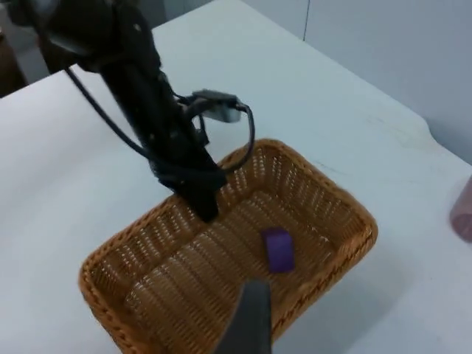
the basket depth from viewpoint:
526mm
the block real width:
33mm
the block longest visible dimension:
58mm
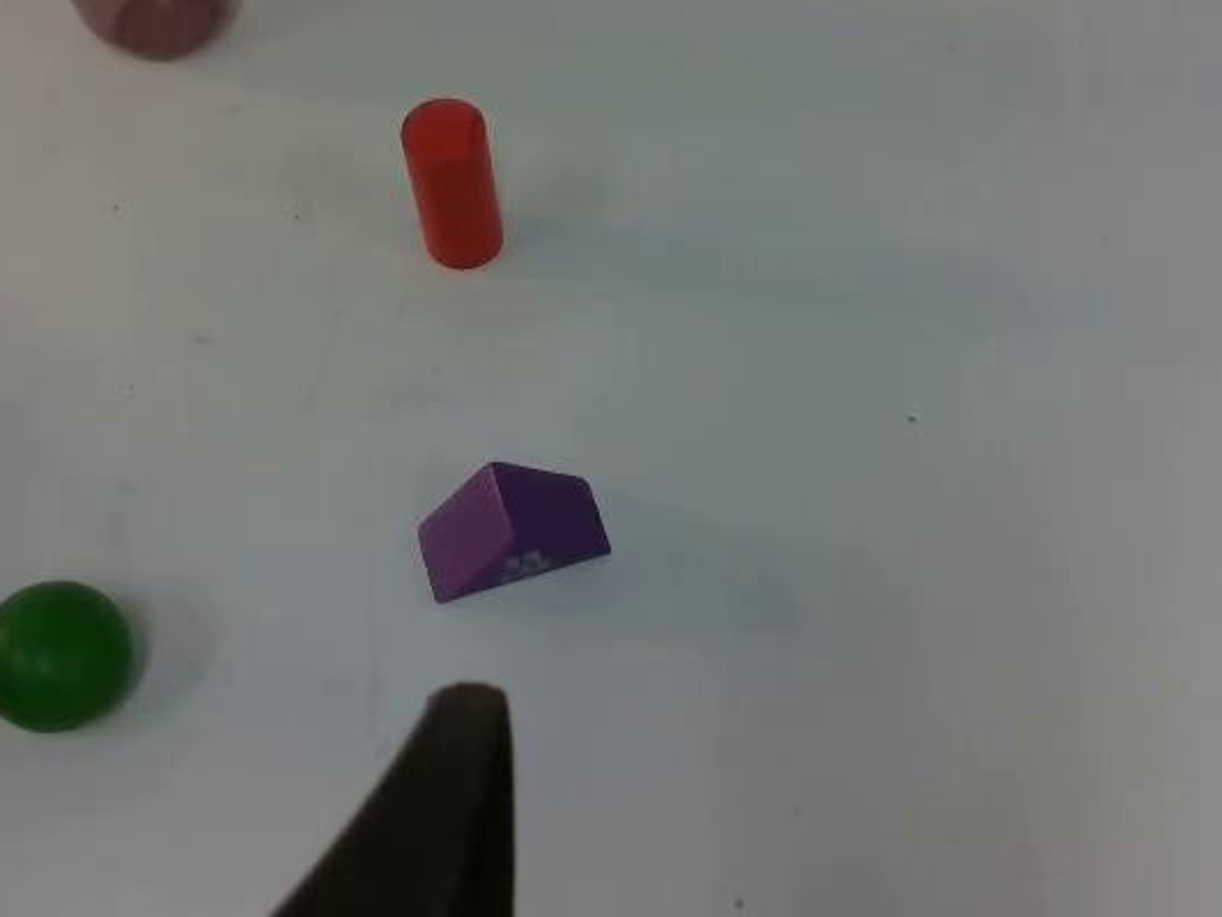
the purple triangular block depth from viewpoint:
421mm
the purple triangular block real width:
39mm
the purple triangular block longest visible dimension:
58mm
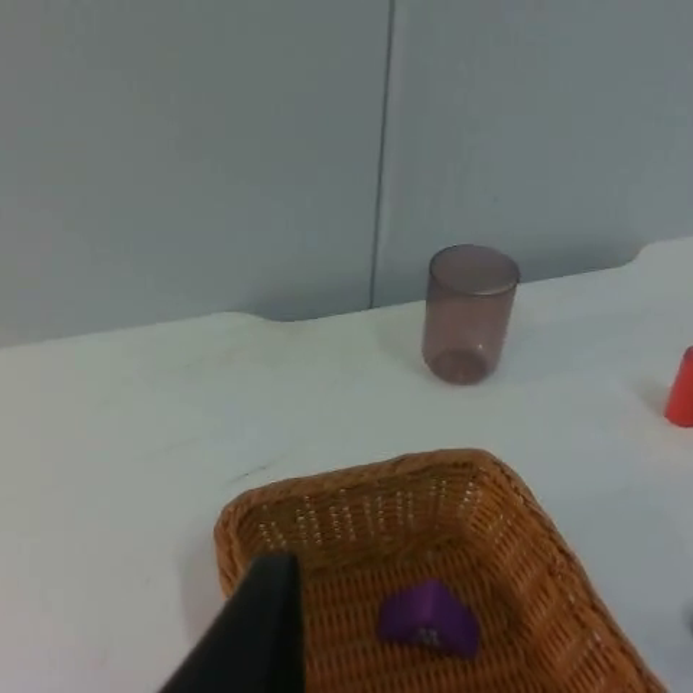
the block depth from viewpoint:
522mm
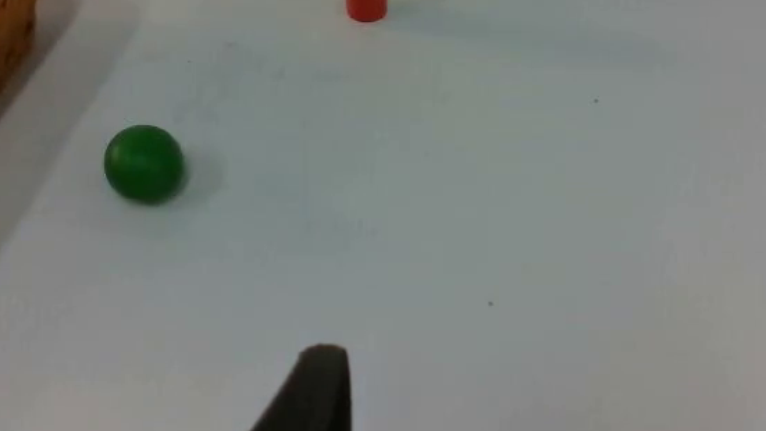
the ball depth from viewpoint:
475mm
